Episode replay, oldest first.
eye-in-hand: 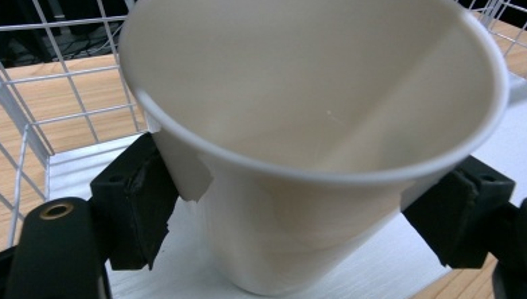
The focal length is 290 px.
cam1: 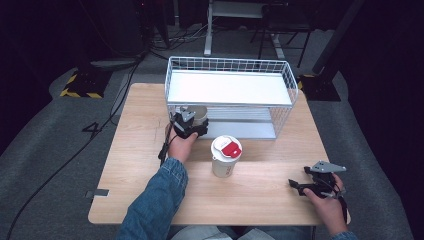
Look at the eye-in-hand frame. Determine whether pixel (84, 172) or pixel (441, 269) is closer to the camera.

pixel (441, 269)

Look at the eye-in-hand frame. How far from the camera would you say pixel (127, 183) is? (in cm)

approximately 6.9 cm

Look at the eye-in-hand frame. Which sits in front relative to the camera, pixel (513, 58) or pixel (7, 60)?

pixel (513, 58)

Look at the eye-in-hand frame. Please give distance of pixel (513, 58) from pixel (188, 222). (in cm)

approximately 42.6 cm

